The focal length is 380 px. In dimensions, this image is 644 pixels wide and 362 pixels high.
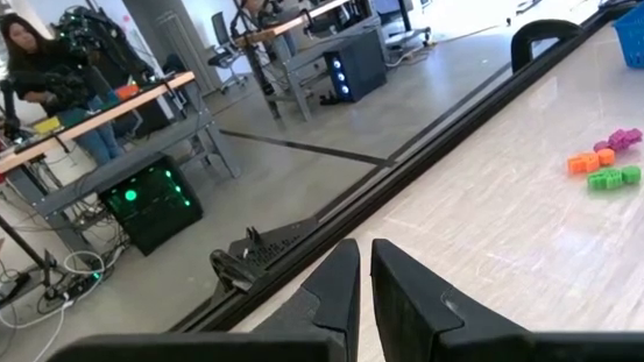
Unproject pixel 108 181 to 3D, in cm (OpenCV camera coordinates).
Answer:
(-119.6, 0.1, 212.2)

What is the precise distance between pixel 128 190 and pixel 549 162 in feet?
7.417

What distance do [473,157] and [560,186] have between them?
11.3 cm

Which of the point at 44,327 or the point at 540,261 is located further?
the point at 44,327

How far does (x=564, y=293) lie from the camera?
23.9cm

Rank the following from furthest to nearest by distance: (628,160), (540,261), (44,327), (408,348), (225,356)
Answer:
(44,327)
(628,160)
(540,261)
(408,348)
(225,356)

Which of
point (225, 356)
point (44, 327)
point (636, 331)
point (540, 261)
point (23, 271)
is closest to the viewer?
point (225, 356)

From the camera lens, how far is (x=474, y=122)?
1.613ft

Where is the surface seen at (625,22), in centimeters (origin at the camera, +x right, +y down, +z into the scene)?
(37.3, -19.4, 45.8)

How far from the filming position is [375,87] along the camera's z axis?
327.5 centimetres

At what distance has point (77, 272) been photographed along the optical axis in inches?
87.58

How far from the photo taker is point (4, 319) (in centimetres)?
210.0

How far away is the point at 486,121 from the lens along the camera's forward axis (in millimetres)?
503

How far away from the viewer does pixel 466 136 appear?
1.581 ft

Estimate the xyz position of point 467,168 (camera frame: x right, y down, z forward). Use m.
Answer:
(0.162, -0.014, 0.418)

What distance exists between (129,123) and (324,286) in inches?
127.32

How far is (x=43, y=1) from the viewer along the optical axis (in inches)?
138.59

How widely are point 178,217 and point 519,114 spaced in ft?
7.202

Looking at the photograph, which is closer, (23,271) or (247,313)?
(247,313)

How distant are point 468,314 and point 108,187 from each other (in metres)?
2.404

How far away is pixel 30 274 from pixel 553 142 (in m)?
3.090

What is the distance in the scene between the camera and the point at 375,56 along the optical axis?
3191 millimetres

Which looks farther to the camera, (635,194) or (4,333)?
(4,333)
